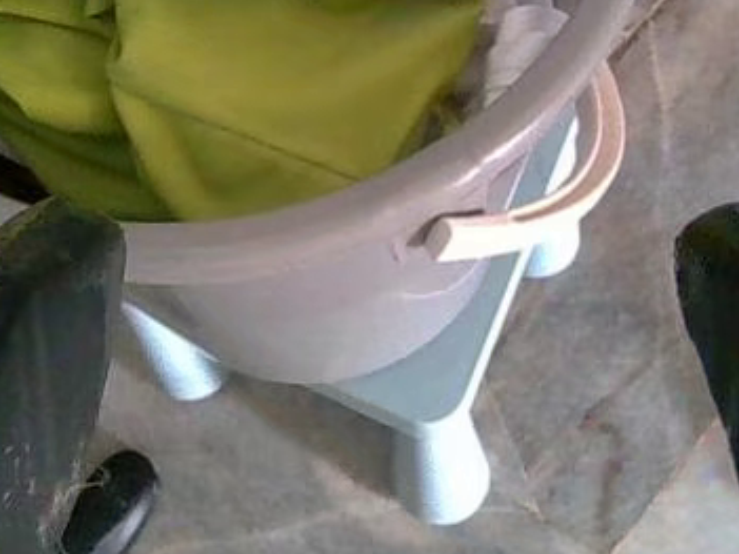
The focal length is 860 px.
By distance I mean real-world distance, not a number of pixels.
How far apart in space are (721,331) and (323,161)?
0.209m

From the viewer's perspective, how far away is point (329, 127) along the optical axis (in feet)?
0.963

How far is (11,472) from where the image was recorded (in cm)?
7.1

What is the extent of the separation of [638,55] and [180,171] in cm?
77.5

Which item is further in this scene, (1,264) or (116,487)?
(116,487)

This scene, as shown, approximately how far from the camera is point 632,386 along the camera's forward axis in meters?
0.808

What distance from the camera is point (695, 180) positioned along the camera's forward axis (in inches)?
34.71

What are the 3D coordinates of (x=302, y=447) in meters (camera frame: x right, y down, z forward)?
(-0.064, 0.157, 0.811)

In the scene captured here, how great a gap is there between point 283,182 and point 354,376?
262 mm

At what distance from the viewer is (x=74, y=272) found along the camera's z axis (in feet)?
0.270

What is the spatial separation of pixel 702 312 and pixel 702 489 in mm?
740

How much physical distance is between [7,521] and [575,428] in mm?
767

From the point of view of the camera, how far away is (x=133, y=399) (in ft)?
2.762

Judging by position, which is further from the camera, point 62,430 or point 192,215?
point 192,215

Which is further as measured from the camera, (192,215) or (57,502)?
(192,215)

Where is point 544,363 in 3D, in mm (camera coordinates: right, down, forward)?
(163, 79, 822)

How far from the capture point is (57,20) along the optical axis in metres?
0.299

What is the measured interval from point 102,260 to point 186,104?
8.19 inches

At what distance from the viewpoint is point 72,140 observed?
317mm

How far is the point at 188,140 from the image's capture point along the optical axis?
0.950ft

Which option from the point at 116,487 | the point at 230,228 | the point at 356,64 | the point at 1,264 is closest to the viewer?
the point at 1,264

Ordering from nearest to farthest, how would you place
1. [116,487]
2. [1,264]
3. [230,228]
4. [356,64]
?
[1,264], [230,228], [356,64], [116,487]

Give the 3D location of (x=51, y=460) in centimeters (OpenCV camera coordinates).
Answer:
(-2.9, 1.7, 7.9)
